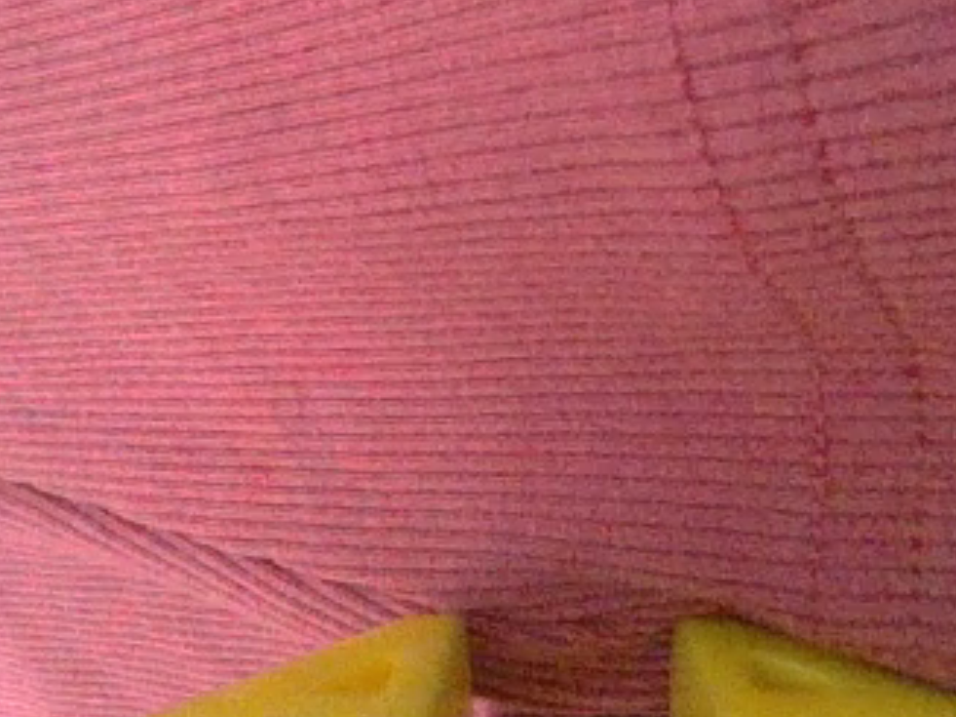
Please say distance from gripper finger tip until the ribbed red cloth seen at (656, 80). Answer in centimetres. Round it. 5 centimetres
